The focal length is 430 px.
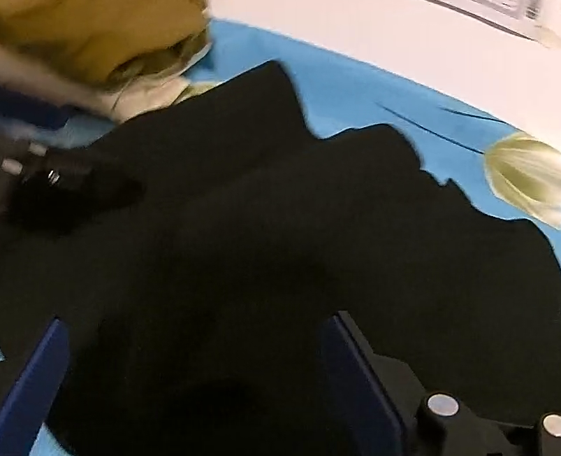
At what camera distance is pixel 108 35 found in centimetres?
31.8

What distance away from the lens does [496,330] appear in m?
0.19

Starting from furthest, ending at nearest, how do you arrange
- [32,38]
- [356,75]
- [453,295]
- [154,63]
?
1. [356,75]
2. [154,63]
3. [32,38]
4. [453,295]

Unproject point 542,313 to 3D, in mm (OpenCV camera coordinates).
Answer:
(145, 46, 200)

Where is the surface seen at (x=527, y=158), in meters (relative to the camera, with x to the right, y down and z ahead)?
(0.272, -0.069, 0.408)

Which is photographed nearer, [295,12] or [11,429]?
[11,429]

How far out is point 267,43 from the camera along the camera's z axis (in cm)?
47.3

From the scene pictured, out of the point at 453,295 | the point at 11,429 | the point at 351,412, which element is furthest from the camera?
the point at 453,295

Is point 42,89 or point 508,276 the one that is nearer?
point 508,276

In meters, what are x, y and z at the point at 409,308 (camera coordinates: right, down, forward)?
(0.061, 0.037, 0.192)

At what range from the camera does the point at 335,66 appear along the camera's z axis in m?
0.46

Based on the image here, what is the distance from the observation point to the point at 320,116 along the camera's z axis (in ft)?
1.48

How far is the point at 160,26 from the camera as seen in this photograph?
344mm

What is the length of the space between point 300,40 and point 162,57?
0.18m

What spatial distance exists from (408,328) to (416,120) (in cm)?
31.7

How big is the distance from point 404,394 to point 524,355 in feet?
0.45

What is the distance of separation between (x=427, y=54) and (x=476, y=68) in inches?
2.22

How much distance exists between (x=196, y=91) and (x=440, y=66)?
10.42 inches

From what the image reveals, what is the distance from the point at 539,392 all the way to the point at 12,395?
0.21 meters

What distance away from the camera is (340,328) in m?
0.11

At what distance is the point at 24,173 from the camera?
130 mm

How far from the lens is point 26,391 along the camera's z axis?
0.07m

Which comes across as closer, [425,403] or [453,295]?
[425,403]
